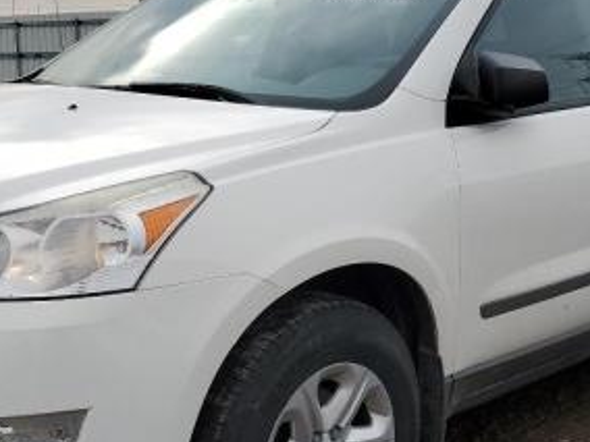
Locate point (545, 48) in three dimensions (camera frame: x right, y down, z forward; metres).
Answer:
(0.84, -0.58, 3.82)

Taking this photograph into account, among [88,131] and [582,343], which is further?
[582,343]

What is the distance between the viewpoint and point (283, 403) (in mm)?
2694

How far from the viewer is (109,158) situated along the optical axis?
2.67 meters

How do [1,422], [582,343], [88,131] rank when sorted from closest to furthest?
[1,422], [88,131], [582,343]

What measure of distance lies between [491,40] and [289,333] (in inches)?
52.3

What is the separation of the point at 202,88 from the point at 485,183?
34.7 inches

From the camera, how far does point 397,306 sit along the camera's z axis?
127 inches

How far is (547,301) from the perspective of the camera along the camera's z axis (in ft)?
12.0

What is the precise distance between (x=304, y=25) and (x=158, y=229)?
1.33 m

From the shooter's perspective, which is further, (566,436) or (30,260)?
(566,436)

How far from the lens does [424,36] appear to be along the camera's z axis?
11.0ft

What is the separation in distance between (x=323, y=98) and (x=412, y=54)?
0.32 m

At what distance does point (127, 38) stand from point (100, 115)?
41.6 inches

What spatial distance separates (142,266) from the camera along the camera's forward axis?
2.45 meters

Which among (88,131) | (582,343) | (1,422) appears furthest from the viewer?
(582,343)

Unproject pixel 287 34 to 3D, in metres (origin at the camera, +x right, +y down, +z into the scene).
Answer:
(-0.02, -0.59, 3.61)

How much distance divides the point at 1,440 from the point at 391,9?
1855mm

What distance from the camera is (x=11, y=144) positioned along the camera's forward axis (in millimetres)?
2859

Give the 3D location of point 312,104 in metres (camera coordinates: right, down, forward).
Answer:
(0.05, -0.32, 3.14)

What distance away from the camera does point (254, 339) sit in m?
2.69

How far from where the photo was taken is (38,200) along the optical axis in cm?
248
